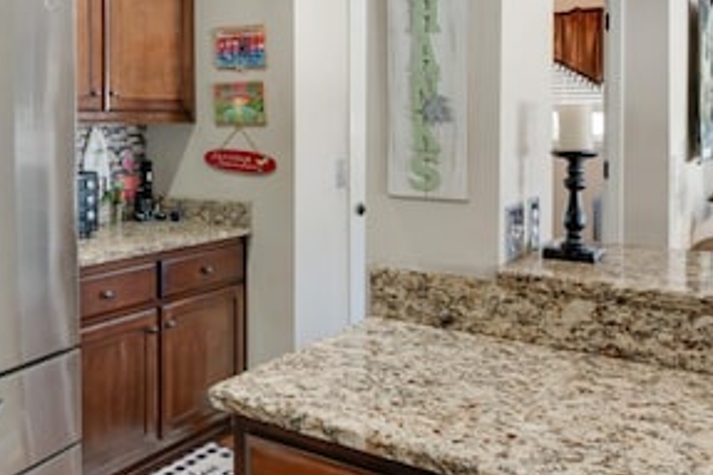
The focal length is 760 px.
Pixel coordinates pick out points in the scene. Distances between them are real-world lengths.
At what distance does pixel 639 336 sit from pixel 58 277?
4.96 ft

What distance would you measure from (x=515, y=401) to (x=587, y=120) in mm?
722

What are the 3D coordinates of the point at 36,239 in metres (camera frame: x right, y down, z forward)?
(-0.90, 0.01, 2.05)

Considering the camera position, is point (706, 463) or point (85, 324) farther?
point (85, 324)

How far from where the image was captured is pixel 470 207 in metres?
1.74

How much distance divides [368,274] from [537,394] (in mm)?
547

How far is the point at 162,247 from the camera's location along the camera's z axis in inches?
113

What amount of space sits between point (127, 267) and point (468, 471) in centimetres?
189

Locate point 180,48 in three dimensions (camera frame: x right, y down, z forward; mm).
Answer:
(-819, -874, 3365)

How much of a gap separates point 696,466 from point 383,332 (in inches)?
27.5

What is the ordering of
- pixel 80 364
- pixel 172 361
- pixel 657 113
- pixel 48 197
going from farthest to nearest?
pixel 657 113, pixel 172 361, pixel 80 364, pixel 48 197

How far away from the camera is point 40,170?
2.05m

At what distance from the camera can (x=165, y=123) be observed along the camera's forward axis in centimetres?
341

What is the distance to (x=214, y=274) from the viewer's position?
3238 mm

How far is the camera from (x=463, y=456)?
117 cm

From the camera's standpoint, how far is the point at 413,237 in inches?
71.6

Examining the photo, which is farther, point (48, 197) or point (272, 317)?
point (272, 317)

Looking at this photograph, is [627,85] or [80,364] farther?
[627,85]

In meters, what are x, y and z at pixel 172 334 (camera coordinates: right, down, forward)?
(-0.74, 0.38, 3.03)

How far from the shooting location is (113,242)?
2.84 m

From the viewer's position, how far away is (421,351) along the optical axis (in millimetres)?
1627

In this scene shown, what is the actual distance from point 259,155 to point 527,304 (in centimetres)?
188

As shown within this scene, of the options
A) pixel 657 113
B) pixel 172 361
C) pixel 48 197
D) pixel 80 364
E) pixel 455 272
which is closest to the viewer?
pixel 455 272
